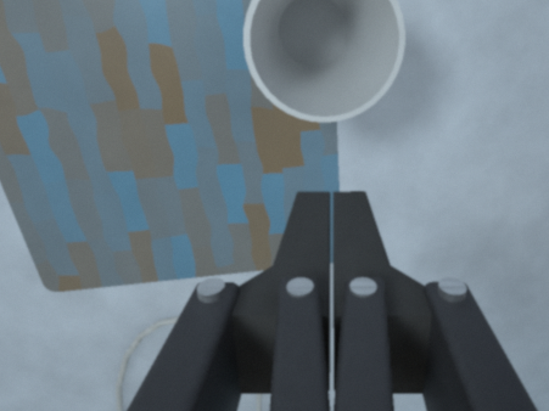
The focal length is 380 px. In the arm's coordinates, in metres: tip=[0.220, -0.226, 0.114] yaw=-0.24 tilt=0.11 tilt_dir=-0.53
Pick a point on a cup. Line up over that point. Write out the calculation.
Cup: at (324, 37)
Going straight down, the gripper lands at: (303, 87)
Gap right in the picture ≈ 0.015 m
Gap up in the picture ≈ 0.037 m
Picture right, in the arm's axes = (cos(yaw), sin(yaw)) = (cos(-0.24), sin(-0.24)) = (0.971, -0.238)
Picture up, in the arm's axes = (-sin(yaw), cos(yaw)) = (0.238, 0.971)
Move = gap right · picture right + gap up · picture up = 0.015 · (0.971, -0.238) + 0.037 · (0.238, 0.971) = (0.023, 0.032) m
New position = tip + move = (0.220, -0.226) + (0.023, 0.032) = (0.243, -0.194) m
Distance to move = √(0.023² + 0.032²) = 0.039 m
Already lined up (within 0.02 m)? 0.039 ≥ 0.02, so no
